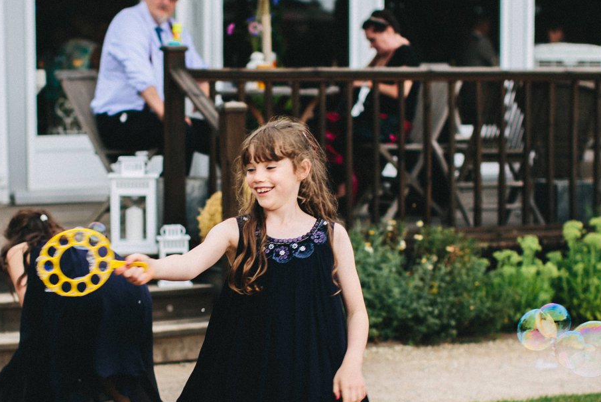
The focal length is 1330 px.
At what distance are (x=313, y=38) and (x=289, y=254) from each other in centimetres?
818

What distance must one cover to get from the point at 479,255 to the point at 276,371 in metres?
5.52

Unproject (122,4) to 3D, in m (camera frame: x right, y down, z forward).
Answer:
(-1.51, -1.66, 11.30)

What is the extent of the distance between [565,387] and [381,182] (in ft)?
8.01

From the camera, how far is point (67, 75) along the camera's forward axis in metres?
9.01

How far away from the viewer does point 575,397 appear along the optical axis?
22.5 feet

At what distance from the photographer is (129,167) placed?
8.19 m

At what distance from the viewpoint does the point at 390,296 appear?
8149mm

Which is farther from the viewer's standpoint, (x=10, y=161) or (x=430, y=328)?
(x=10, y=161)

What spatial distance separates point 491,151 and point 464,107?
1.37m

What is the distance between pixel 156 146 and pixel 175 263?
16.9 ft

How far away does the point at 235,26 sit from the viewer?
11.3 metres

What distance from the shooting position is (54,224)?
538cm

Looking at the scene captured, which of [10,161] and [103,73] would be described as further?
[10,161]

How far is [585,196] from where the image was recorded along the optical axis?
398 inches

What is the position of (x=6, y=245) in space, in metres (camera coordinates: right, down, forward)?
(-1.25, 0.19, 5.62)

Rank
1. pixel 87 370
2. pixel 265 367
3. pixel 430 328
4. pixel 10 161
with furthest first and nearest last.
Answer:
1. pixel 10 161
2. pixel 430 328
3. pixel 87 370
4. pixel 265 367

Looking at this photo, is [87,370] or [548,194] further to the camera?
[548,194]

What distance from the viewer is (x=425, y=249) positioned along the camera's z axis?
864 cm

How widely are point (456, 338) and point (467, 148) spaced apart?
1.70 metres

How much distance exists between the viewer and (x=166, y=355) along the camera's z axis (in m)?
7.65

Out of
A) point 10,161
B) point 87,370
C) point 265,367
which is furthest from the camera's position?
point 10,161

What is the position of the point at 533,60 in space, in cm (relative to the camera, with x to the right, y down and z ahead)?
(220, -133, 1283)
